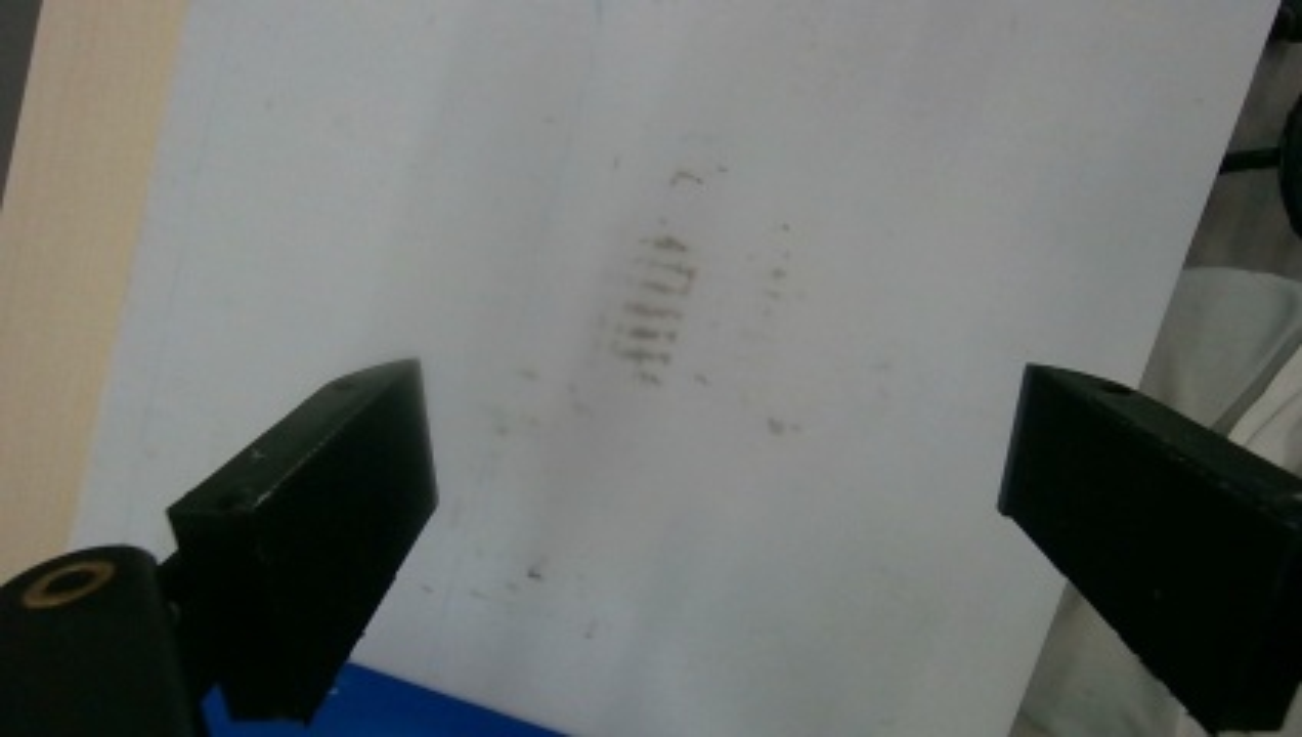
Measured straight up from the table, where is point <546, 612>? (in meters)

0.000

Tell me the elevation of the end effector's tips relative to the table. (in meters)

0.217

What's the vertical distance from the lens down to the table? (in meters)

0.330

